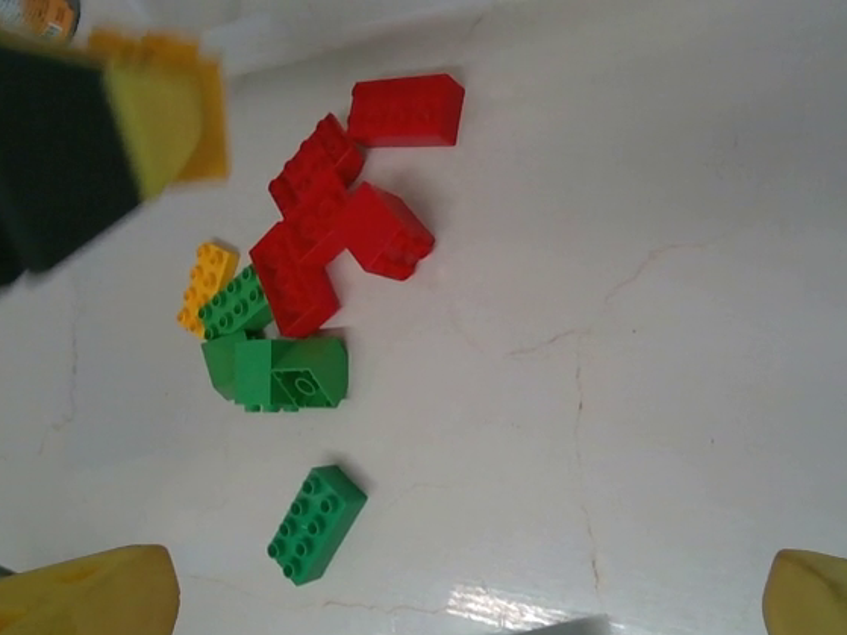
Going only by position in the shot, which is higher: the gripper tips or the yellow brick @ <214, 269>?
the yellow brick @ <214, 269>

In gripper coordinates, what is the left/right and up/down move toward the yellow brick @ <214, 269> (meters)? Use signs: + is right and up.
(-0.175, -0.053)

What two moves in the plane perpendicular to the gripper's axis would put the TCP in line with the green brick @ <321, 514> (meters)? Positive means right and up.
(-0.081, -0.150)

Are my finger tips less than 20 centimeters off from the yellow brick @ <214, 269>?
no

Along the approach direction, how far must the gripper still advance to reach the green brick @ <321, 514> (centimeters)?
18.6

